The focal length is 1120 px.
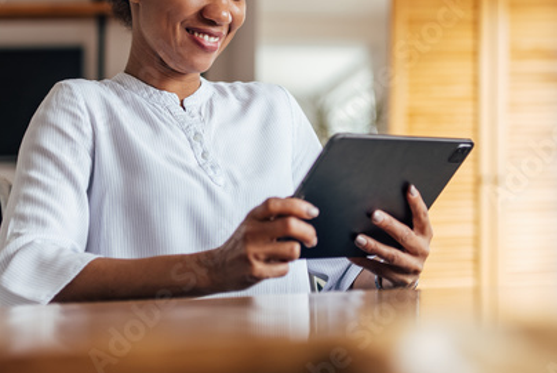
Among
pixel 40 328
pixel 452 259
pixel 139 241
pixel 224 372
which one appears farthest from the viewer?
pixel 452 259

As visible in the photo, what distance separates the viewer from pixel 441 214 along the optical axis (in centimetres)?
540

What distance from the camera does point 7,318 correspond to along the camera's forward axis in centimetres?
48

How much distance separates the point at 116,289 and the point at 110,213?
9.3 inches

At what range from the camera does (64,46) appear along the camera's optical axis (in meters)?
6.29

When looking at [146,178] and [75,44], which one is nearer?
[146,178]

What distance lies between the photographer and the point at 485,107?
17.8ft

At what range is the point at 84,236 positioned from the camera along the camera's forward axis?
135 cm

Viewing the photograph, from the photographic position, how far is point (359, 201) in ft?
3.80

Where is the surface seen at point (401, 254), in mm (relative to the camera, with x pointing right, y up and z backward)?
(131, -72, -1209)

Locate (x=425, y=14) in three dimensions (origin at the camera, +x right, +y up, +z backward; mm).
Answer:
(711, 832, -5422)

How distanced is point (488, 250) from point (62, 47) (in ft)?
8.57

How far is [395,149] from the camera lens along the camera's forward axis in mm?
1131

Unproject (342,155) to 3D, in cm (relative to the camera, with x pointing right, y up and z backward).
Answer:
(6, 3, -108)

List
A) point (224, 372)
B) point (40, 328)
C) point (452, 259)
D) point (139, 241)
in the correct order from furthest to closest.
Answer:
point (452, 259) > point (139, 241) > point (40, 328) > point (224, 372)

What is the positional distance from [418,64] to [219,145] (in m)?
4.03

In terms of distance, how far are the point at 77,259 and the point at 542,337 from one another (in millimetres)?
931

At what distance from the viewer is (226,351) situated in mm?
296

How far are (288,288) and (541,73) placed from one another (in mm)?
4350

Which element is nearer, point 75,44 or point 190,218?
point 190,218

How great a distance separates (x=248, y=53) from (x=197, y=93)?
13.4ft

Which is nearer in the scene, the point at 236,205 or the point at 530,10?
the point at 236,205

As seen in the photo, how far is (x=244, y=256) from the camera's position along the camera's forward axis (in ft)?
3.53
